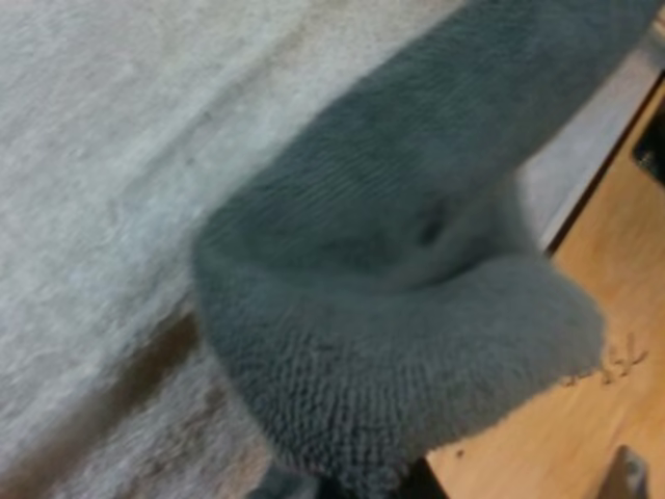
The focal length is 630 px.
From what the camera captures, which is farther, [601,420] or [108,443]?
[601,420]

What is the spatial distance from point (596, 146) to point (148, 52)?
30.3cm

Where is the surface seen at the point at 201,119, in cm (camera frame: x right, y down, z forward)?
(-7.9, -7.7, 34.5)

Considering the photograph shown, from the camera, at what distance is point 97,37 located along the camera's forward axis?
1.115 feet

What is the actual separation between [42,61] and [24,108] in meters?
0.029

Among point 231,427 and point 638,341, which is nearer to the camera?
point 231,427

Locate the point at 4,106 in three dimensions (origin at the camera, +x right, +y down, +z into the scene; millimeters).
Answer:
(-169, -76, 315)

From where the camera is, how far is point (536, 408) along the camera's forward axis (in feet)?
1.227

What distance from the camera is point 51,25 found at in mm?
335

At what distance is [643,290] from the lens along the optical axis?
0.426m

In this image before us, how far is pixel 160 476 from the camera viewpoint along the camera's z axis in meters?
0.300

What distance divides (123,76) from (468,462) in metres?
0.279

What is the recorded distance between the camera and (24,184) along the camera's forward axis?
1.021 feet

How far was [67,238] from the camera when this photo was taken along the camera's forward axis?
1.023ft

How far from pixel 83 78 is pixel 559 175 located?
0.299 m

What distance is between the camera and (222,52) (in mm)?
360

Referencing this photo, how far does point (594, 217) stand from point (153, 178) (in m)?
0.285

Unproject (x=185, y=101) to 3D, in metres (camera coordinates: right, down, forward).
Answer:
(-0.087, -0.087, 0.345)

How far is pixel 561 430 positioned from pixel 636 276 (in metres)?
0.124

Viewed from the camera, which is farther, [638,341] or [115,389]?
[638,341]

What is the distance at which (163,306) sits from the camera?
31.8 cm
